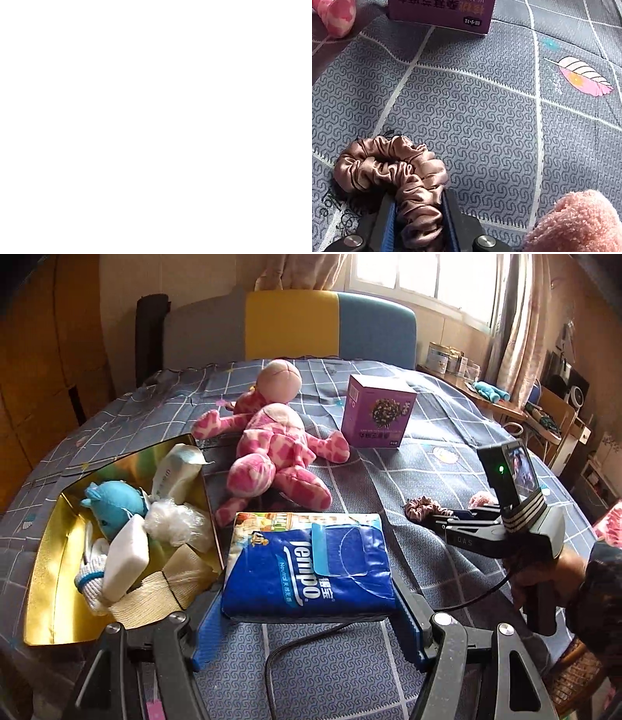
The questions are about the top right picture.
the rolled pink towel seen at 592,249 range from camera (centimeters): 8
distance the rolled pink towel seen at 592,249 to the pinkish-brown satin scrunchie seen at 394,169 (centimeters): 10
distance the grey checked bedspread seen at 501,104 to the spot at 322,194 (centimeters): 13
distance camera to the pinkish-brown satin scrunchie seen at 394,169 (centimeters): 11
depth difference (the spot at 425,39 farther than the spot at 457,127) (centimeters): 5
